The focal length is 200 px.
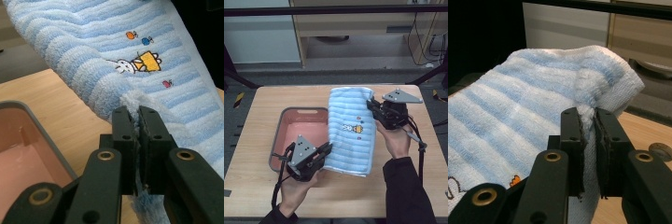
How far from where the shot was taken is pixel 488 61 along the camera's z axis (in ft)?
5.56

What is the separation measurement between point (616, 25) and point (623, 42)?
0.12 meters

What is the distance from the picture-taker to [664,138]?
16.52 inches

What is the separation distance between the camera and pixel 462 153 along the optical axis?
0.435ft

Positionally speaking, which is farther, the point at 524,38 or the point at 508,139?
the point at 524,38

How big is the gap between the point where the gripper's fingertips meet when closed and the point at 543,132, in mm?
33

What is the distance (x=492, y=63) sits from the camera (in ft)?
5.57

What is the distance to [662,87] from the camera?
164.2cm

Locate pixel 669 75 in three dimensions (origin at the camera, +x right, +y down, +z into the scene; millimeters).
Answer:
(991, -333, 1785)

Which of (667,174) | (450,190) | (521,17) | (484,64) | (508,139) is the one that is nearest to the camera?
(667,174)

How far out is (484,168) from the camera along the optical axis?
0.408ft

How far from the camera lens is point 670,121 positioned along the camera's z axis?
1317 millimetres

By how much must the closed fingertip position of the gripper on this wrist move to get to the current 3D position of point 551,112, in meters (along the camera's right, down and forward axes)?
(-0.020, -0.006, 0.034)

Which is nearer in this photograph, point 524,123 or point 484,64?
point 524,123

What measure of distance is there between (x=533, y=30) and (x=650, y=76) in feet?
3.56

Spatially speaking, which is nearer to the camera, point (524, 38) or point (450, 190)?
point (450, 190)

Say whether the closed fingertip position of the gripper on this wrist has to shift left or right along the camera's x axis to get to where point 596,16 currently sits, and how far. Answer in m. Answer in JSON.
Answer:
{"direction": "right", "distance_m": 0.226}

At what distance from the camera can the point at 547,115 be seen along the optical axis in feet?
0.48

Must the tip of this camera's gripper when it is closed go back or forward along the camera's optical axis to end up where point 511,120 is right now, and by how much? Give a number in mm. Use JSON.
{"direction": "forward", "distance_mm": 41}

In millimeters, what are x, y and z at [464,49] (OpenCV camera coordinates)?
(-710, -470, 1531)

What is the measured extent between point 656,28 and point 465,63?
1377 mm

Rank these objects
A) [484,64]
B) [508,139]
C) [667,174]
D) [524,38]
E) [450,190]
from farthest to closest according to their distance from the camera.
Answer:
[484,64] > [524,38] > [508,139] > [450,190] > [667,174]

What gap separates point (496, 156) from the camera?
130mm

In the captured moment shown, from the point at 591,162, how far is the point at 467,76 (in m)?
1.77

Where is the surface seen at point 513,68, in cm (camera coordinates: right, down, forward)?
(-4.2, -4.0, 18.7)

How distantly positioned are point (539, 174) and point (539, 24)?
5.377 feet
